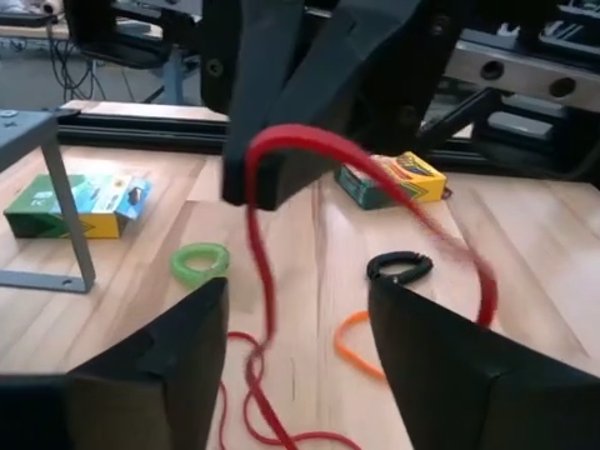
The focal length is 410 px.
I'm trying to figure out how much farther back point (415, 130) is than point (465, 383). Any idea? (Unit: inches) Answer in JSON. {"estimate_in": 2.2}
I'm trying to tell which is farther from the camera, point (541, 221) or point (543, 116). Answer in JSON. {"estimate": "point (541, 221)"}
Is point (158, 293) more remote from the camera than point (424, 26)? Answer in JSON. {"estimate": true}
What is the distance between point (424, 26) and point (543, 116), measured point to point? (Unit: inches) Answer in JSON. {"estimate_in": 2.5}
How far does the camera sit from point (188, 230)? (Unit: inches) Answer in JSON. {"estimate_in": 14.7}
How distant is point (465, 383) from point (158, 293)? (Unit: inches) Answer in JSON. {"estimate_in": 10.8}
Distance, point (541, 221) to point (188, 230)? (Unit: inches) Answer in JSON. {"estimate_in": 14.1}
